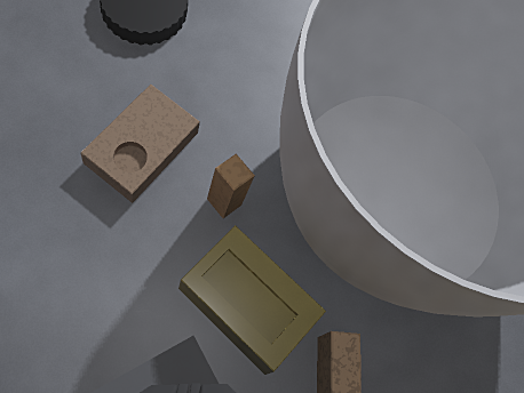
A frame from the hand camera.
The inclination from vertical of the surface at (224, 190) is 0 deg.
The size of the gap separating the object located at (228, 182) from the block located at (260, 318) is 1.2 centimeters.
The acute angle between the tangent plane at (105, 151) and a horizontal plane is 0 deg.
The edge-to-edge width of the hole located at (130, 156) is 2.0 centimeters.
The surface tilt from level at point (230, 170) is 0 deg.
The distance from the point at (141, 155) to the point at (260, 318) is 11.9 centimeters.
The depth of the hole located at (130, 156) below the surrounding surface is 0.6 centimeters.
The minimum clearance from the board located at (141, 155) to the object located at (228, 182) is 3.2 centimeters.
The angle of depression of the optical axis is 68 deg.
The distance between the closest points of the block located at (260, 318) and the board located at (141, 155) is 5.6 centimeters.
